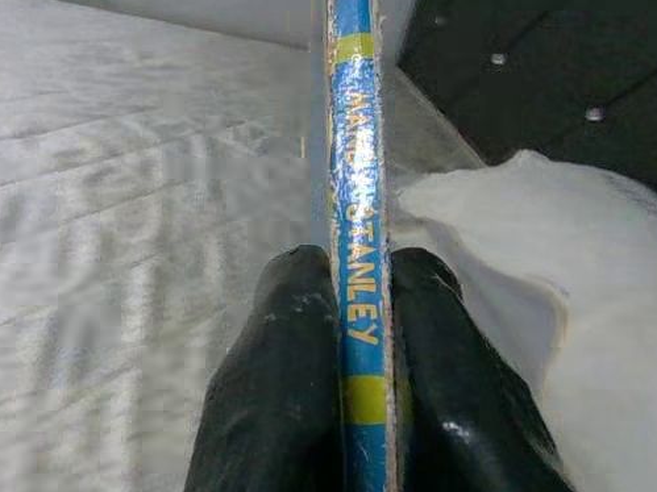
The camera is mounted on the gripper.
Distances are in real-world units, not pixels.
The distance of point x=556, y=37 from point x=519, y=96 is about 10.6 centimeters.
Point x=285, y=369 and point x=564, y=353 are 39.0 centimeters apart.
In the real scene, point x=502, y=134 and point x=601, y=316 are separated by 57.8 centimeters, point to point.
The z-distance from the camera to point x=601, y=316 is 41.2 centimeters.
In this image, the depth of point x=502, y=134 is roughly 92.7 centimeters.
Of point x=564, y=353 and point x=570, y=255, the camera is closer to point x=564, y=353.
